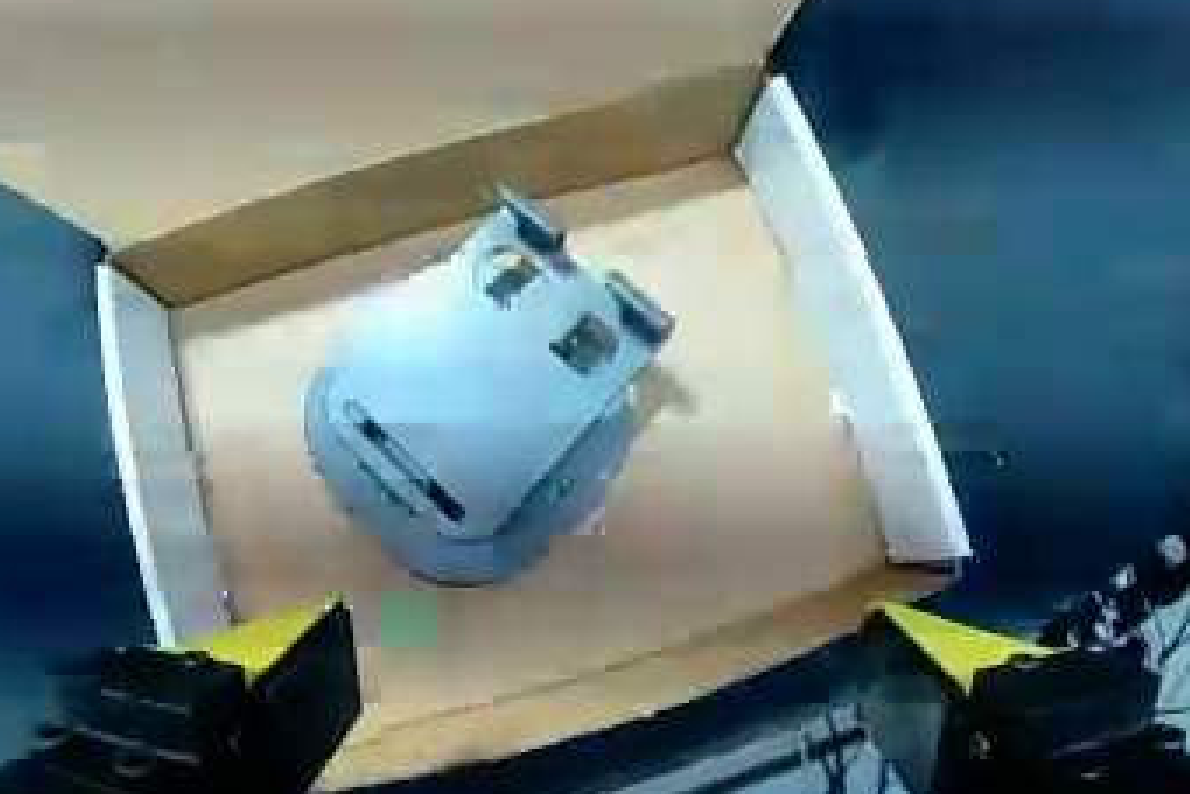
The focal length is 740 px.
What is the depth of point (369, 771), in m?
0.15
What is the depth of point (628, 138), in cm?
20.3
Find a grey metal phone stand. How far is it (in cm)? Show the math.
Pixel: (470, 428)
Endpoints: (378, 534), (593, 277)
Size in pixels = √((593 - 378)² + (534 - 277)²) = 335 px
Physical size ≈ 8.8 cm
Distance = focal length × physical size / size in pixels = 740 × 8.8 / 335 = 19.4 cm
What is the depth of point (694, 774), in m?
0.83
